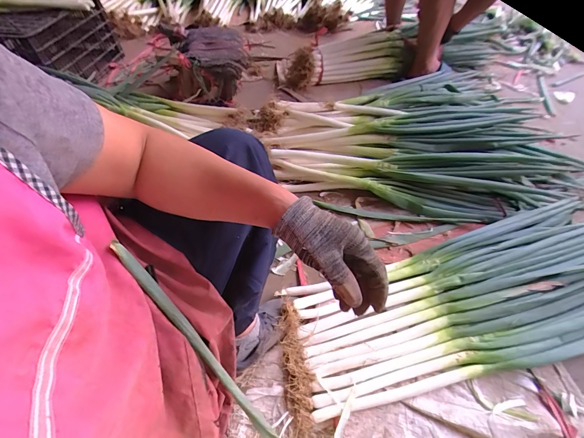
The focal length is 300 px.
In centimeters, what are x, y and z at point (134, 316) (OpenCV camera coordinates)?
(-15.9, 9.9, 30.7)

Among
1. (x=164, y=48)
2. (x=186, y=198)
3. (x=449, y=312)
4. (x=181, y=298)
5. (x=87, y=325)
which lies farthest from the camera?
(x=164, y=48)

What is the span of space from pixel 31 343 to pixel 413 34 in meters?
1.527

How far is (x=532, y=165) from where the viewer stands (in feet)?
2.665

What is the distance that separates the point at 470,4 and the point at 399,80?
315 mm

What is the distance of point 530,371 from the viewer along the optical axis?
2.002 feet

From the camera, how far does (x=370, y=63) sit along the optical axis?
1259mm

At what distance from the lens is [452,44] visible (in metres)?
1.205

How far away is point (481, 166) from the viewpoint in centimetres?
83.5

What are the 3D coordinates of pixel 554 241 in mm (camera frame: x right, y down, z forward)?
(645, 55, 736)

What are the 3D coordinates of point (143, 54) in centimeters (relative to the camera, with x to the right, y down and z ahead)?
(-72.7, -80.3, 151.1)

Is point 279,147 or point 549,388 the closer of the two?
point 549,388

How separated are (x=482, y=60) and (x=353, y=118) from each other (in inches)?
30.10

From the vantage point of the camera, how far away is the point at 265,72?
1.410 metres

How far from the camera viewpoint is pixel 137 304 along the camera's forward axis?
0.318m

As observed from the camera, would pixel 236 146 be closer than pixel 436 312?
Yes

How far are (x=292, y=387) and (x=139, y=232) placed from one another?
0.422 meters

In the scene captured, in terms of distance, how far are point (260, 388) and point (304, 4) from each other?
1.999 metres

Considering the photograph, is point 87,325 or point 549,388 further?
point 549,388

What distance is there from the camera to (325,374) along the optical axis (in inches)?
23.88

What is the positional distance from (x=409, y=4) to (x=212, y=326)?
77.46 inches

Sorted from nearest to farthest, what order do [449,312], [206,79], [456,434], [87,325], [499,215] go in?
[87,325], [456,434], [449,312], [499,215], [206,79]

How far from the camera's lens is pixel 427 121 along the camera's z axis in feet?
3.009
